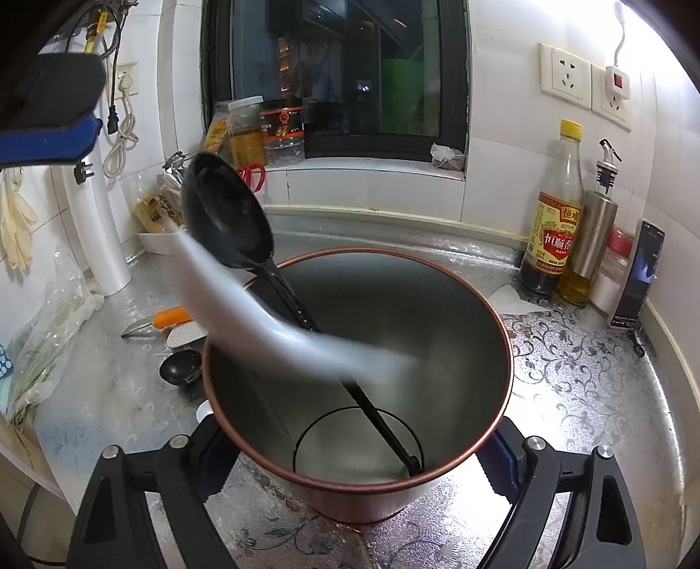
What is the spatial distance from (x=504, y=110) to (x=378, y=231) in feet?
0.92

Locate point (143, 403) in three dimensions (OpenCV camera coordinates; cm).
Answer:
(-20.2, 10.9, 18.9)

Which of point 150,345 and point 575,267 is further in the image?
point 575,267

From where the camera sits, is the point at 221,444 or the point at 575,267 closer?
the point at 221,444

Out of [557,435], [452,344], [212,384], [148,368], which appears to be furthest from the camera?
[148,368]

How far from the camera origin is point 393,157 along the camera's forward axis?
0.46 meters

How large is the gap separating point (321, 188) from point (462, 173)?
231mm

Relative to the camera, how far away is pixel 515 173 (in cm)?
31.7

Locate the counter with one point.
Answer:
(592,374)

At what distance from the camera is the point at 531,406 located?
18.1 cm

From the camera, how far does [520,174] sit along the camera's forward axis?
1.033ft

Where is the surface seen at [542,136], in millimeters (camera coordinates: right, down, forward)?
(267, -217, 269)

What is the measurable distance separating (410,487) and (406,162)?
1.552 ft

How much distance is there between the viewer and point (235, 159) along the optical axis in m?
0.47

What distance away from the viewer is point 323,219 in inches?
17.87

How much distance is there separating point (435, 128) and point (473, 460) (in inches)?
20.02

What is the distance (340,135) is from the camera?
48.0cm

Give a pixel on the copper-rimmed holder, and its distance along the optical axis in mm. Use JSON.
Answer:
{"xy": [482, 316], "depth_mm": 93}

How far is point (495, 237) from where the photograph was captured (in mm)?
369
